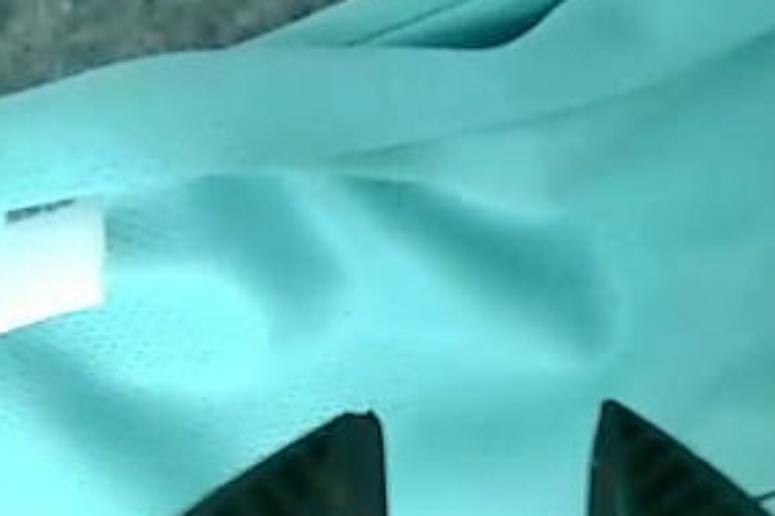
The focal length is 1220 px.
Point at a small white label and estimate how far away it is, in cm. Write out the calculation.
Position in the image: (44, 266)
Edge pixels: (43, 206), (43, 320)
Size in the image = 320 - 206 = 114 px
True size ~ 1.2 cm
Depth = focal length * true size / size in the image = 1220 * 1.2 / 114 = 12.8 cm
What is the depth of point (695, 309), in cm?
14.8
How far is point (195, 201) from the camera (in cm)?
13.2
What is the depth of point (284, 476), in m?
0.117
